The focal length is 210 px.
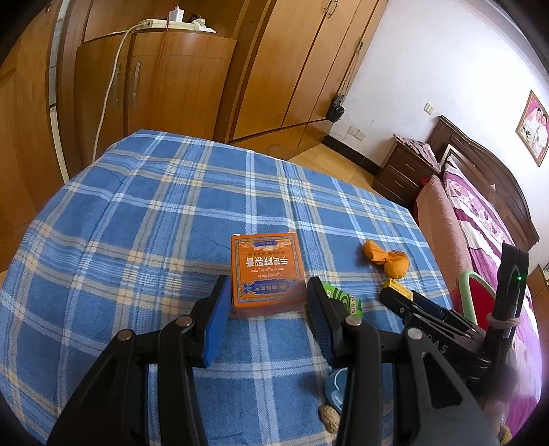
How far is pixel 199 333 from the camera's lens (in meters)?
0.071

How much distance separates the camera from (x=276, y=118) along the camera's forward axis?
95.3cm

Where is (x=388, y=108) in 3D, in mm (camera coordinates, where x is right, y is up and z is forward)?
(1122, 1132, 1561)

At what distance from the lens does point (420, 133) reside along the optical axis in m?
1.510

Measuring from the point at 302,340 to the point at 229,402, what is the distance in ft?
0.249

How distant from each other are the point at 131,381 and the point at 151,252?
5.29 inches

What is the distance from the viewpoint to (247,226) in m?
0.219

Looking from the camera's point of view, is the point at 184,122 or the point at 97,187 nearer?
the point at 97,187

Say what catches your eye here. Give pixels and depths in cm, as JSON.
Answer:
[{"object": "orange box", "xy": [268, 271], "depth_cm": 12.4}, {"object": "blue plaid tablecloth", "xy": [144, 220], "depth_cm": 17.9}]

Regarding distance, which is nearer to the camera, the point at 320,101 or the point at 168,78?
the point at 168,78

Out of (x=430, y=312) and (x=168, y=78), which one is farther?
(x=168, y=78)

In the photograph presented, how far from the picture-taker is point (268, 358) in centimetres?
13.4

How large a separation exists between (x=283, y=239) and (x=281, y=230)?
0.303ft

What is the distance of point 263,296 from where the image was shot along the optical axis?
0.115 m

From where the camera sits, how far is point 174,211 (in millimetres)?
200

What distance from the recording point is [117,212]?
0.561 ft

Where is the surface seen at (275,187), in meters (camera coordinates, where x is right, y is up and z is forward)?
(0.005, 0.054, 0.283)

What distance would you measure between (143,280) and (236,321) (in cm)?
8.2
